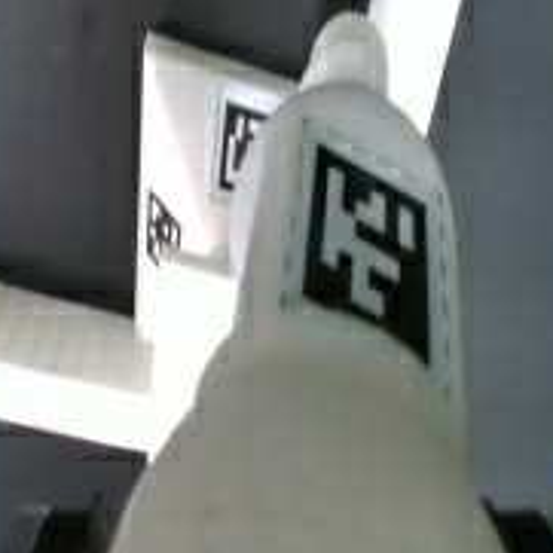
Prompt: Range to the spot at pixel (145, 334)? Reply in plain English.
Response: I'd say 0.233 meters.

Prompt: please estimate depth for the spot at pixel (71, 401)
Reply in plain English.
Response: 0.218 meters, roughly.

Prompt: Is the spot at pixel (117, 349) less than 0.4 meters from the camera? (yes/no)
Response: yes

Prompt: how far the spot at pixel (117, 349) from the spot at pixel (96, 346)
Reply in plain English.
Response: Just about 0.010 meters.

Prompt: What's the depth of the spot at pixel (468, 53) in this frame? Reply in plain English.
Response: Maybe 0.205 meters.

